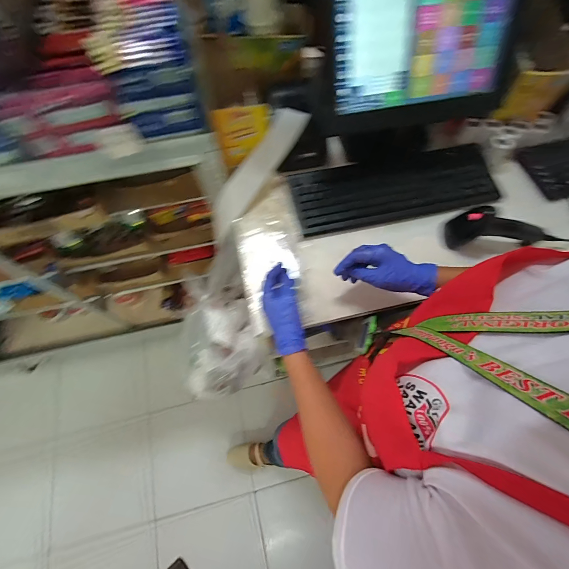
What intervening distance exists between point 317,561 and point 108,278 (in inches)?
51.41

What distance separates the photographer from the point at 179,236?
903mm

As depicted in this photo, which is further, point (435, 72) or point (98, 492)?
point (98, 492)

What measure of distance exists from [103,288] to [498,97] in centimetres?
125.7

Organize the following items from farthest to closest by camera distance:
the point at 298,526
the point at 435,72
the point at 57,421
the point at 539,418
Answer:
the point at 57,421, the point at 298,526, the point at 435,72, the point at 539,418

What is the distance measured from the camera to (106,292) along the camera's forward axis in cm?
108.1

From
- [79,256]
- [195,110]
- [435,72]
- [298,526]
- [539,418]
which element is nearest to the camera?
[539,418]

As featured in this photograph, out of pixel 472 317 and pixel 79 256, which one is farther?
pixel 79 256

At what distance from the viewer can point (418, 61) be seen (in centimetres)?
50.0

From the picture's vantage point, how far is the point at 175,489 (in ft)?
3.893

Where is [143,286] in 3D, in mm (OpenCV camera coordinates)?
(-544, 6, 1102)

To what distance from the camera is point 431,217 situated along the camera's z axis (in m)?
0.603

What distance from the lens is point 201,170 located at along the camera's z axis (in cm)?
53.2

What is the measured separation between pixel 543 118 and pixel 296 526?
151.2cm

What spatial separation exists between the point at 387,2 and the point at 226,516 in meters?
1.617

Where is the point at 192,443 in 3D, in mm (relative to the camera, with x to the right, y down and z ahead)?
(-399, 689, 1243)

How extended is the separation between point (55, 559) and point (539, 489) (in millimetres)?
1712

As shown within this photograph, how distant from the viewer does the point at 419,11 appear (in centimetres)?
46.3

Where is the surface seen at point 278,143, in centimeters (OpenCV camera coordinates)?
(-1.3, -31.3, 63.4)

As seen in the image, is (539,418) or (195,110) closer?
(539,418)

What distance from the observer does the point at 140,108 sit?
1.342 ft

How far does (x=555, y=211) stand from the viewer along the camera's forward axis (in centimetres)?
60.1

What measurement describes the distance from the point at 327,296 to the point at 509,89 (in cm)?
52.7
